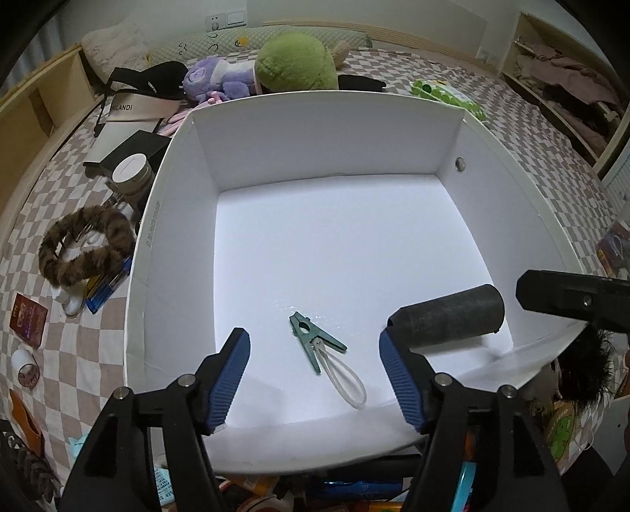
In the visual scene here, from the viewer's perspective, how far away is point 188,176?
17.6 centimetres

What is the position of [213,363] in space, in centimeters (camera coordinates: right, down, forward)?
(-3.9, 3.6, 8.4)

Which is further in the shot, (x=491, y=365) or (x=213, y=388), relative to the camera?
(x=491, y=365)

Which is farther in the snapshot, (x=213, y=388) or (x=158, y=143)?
(x=158, y=143)

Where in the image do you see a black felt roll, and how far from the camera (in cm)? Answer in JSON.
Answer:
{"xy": [449, 315], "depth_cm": 16.8}

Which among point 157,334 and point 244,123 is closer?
point 157,334

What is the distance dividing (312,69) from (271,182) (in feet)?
0.635

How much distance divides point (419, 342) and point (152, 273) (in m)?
0.189

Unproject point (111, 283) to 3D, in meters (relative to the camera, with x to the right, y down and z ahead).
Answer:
(-0.230, 0.015, 0.205)

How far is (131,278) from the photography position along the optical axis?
0.303 ft

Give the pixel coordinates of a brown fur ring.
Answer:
[86, 252]

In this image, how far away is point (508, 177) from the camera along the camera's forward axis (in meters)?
0.172

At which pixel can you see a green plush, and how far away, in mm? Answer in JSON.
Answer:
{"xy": [295, 63], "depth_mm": 246}

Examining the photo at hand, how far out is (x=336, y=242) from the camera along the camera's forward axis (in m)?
0.239

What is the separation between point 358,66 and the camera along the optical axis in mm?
530

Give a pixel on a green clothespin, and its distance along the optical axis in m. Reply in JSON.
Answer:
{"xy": [315, 346], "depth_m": 0.187}

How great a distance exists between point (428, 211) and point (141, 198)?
0.330 m

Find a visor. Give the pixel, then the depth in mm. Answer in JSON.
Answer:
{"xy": [137, 106], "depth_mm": 272}

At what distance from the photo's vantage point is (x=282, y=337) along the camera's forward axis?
19.7 cm

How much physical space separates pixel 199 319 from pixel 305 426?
0.117 metres

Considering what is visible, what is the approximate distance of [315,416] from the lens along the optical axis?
16.8 cm

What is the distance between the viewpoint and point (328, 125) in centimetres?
21.4

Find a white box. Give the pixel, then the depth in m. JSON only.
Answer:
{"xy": [323, 134], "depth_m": 0.223}
